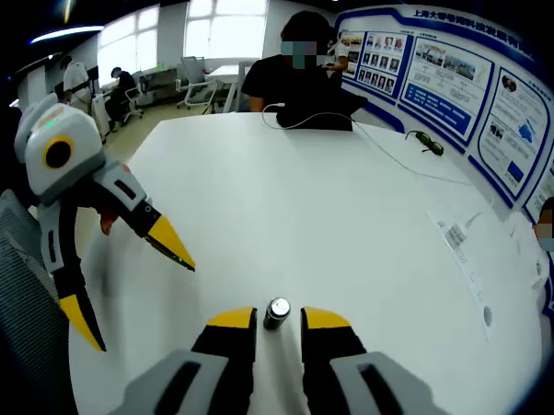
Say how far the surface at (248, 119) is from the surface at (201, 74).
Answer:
80.0 inches
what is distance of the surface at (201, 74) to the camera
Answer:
70.2 inches
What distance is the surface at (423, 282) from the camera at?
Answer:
7.4 inches
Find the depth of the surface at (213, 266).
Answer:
7.3 inches
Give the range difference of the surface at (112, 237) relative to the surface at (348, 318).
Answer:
1.1 inches
